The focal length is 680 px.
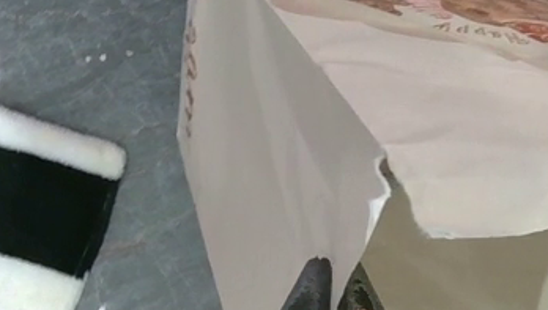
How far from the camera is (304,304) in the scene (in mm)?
112

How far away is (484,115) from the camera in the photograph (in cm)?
12.3

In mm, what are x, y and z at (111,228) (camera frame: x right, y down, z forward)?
(-84, 39, 365)

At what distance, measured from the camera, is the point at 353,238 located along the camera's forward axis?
4.73 inches

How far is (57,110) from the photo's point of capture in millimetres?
363

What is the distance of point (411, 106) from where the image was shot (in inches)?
4.87

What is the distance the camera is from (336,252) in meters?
0.13

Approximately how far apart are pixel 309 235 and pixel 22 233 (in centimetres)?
24.2

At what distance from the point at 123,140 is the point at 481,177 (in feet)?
0.95

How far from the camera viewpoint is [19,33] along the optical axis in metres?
0.36

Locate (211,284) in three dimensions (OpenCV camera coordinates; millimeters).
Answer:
(-33, 71, 375)

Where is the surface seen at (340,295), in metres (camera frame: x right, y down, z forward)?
(0.012, 0.024, 0.117)

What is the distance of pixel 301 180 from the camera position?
0.499ft

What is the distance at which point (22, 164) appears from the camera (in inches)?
13.61
